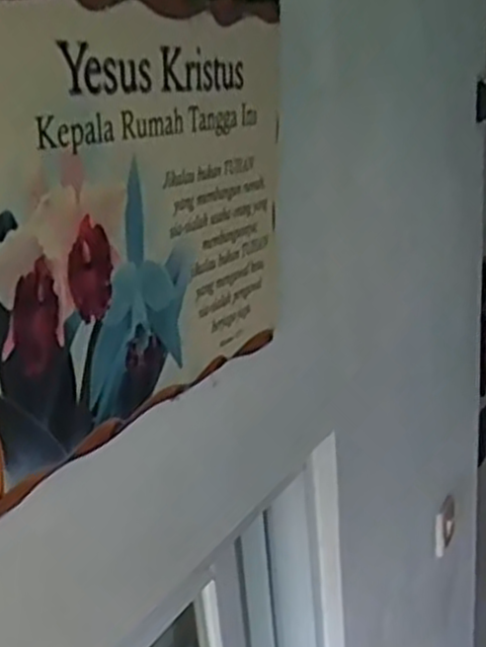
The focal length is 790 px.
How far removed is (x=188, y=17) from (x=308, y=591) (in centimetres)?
64.1

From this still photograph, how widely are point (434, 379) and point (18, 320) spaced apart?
1006 millimetres

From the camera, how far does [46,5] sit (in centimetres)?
35.8

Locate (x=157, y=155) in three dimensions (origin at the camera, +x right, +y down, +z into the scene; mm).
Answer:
(-47, -91, 447)

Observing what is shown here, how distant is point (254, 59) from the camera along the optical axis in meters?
0.532

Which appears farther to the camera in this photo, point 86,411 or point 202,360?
point 202,360

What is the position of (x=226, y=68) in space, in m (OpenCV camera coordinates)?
(-0.010, -0.153, 0.503)

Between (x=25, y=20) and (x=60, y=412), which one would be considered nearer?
(x=25, y=20)

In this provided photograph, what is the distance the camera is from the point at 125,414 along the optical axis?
44.9 cm

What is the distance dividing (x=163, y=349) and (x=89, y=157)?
130 millimetres

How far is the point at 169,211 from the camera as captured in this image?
1.528ft

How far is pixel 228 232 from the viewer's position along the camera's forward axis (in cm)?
53.2

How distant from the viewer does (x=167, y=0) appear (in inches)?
17.35

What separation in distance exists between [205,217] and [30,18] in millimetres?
176

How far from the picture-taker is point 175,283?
18.85 inches

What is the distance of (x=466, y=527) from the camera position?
5.379 ft

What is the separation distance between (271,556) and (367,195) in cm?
46.1

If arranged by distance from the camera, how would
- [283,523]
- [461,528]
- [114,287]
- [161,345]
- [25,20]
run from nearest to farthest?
1. [25,20]
2. [114,287]
3. [161,345]
4. [283,523]
5. [461,528]

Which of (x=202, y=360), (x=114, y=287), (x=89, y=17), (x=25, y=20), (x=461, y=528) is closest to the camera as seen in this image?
(x=25, y=20)

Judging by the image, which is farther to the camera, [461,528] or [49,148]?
[461,528]

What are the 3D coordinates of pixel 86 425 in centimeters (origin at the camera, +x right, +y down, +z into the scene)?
(-8.3, 5.4, 41.9)

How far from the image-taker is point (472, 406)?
1463 mm

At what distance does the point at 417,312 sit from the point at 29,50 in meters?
0.906
